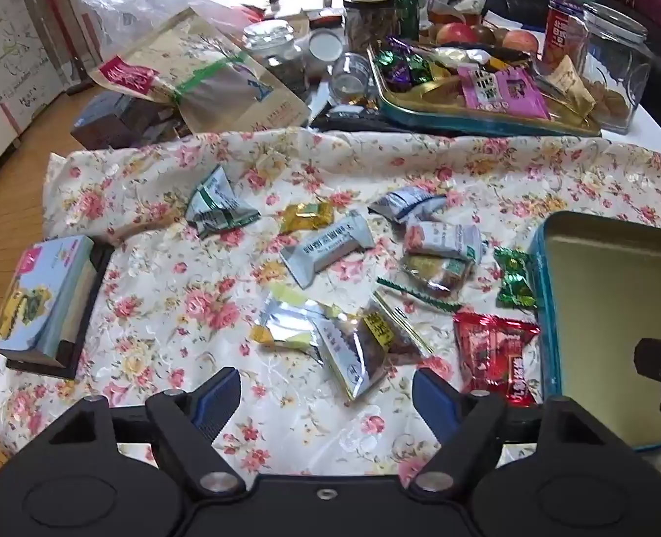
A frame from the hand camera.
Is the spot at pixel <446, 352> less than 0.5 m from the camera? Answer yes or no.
Yes.

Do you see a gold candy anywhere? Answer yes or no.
Yes.

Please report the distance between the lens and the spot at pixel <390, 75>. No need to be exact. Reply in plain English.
Estimated at 0.37 m.

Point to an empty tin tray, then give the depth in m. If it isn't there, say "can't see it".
<619, 273>, 0.27 m

